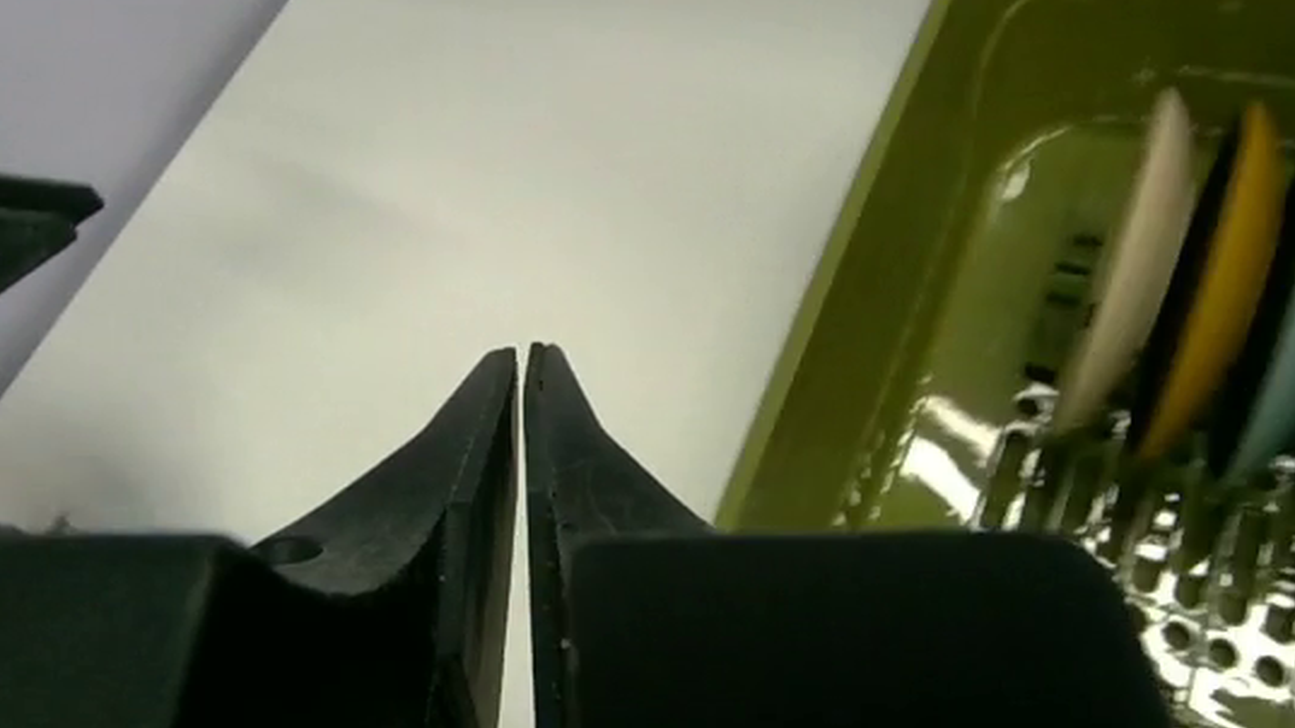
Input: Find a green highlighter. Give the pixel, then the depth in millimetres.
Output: no green highlighter in view
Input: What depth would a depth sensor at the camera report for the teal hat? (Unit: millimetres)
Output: not visible
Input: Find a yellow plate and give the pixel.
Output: x=1226, y=285
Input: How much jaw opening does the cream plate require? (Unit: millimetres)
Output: 23 mm
